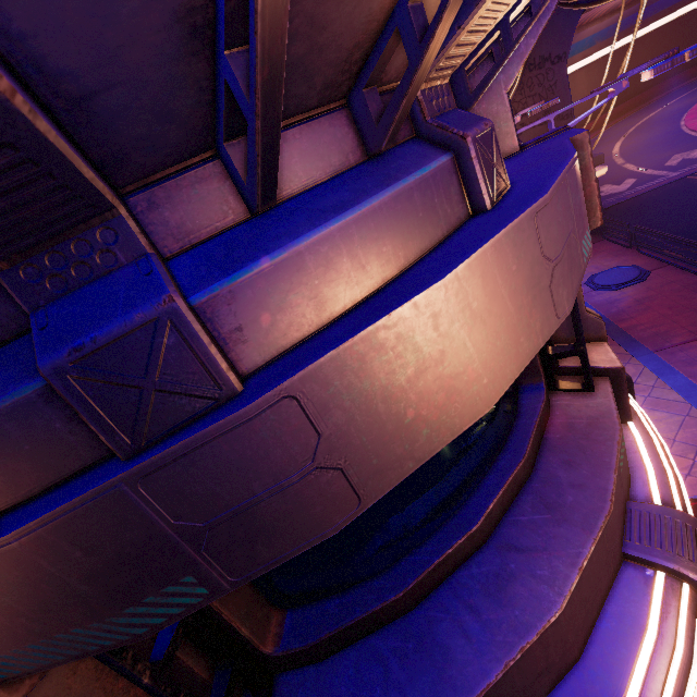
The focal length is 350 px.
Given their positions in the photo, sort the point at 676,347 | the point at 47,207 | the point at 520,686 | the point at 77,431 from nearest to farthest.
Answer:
the point at 47,207 < the point at 77,431 < the point at 520,686 < the point at 676,347

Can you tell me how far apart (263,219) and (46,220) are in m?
0.66

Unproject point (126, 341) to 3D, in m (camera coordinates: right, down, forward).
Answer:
(-0.68, -0.02, 1.07)

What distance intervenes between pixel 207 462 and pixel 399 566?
6.61 feet

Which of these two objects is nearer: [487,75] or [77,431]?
[77,431]

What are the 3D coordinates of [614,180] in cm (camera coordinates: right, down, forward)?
(2004, -1267, 2623)

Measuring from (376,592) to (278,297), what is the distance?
7.40ft

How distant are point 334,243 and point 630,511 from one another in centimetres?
347

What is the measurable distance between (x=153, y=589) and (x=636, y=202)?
2855cm

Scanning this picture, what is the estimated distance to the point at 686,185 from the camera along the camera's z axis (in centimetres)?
1992

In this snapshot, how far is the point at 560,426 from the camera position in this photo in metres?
3.21

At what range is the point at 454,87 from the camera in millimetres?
2400

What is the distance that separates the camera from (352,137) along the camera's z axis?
158 cm

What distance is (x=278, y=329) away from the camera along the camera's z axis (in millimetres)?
1338

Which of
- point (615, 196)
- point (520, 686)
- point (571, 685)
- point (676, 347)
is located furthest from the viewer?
point (615, 196)

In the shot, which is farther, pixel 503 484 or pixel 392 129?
pixel 503 484

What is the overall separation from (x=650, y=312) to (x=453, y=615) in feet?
46.6

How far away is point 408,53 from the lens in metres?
1.26

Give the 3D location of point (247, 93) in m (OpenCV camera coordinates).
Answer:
(-0.27, -0.69, 0.94)

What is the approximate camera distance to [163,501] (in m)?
1.15

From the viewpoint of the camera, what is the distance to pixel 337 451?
1272 mm

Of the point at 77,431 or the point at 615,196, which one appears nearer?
the point at 77,431

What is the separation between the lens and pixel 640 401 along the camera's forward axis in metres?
9.38
